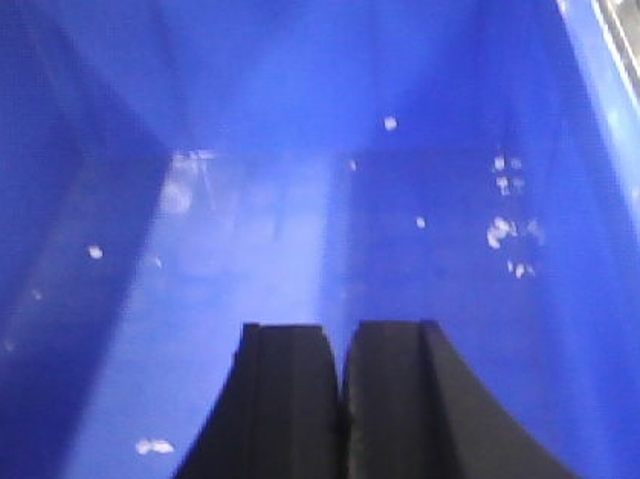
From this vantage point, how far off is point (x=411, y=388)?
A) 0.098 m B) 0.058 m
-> A
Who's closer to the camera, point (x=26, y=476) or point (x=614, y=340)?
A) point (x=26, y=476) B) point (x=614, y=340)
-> B
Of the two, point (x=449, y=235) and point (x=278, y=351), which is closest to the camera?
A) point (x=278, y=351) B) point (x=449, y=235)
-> A
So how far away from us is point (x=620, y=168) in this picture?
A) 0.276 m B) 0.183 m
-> A
